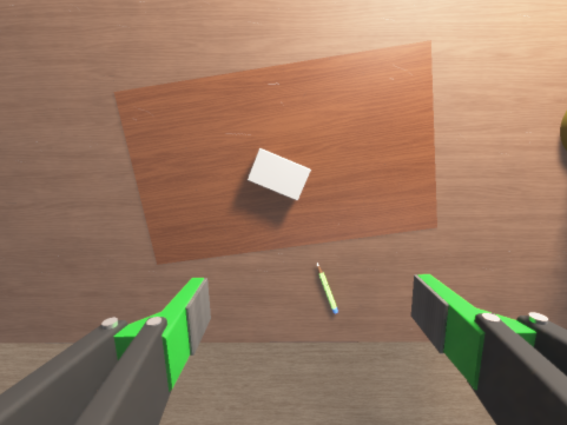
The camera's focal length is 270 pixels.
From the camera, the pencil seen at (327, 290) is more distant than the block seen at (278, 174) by 56 mm.
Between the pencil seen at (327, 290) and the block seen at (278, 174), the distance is 191 mm.
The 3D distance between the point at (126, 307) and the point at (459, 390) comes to 1739 mm.
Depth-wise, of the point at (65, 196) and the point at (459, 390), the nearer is the point at (65, 196).
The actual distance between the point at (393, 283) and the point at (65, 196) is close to 504 mm.
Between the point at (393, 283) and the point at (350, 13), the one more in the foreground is the point at (350, 13).
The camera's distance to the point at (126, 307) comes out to 427 mm.
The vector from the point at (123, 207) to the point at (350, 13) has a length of 406 mm.
